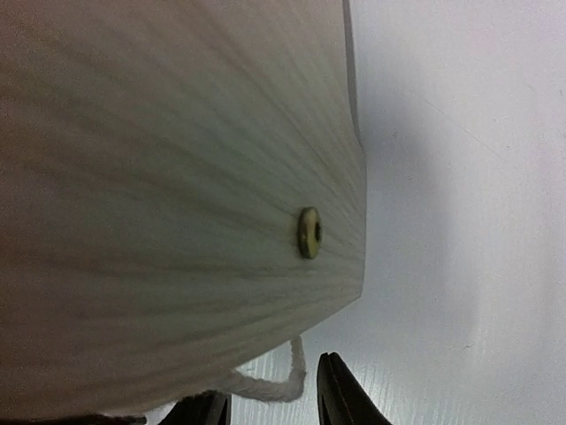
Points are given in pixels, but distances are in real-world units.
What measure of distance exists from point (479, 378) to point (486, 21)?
0.23 metres

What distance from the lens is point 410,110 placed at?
16.2 centimetres

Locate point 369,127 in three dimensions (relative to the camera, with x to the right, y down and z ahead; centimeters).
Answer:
(5.4, -5.0, 16.9)

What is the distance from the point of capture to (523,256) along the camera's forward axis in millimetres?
127

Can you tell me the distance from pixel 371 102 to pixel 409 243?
0.09m

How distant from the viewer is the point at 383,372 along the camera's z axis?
0.467 ft

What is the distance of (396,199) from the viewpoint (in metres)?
0.16

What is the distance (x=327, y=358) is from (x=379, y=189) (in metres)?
0.10

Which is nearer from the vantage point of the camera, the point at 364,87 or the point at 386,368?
the point at 386,368

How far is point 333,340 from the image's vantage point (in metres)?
0.15

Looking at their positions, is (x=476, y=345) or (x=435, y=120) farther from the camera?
(x=435, y=120)

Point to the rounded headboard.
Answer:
(177, 177)

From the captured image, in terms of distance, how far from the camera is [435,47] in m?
0.16

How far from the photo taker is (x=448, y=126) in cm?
15.3

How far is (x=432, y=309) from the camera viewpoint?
14.1 centimetres

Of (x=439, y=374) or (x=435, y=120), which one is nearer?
(x=439, y=374)

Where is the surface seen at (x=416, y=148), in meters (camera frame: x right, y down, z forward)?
(0.079, -0.037, 0.158)

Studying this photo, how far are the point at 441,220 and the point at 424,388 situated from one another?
9.2 centimetres
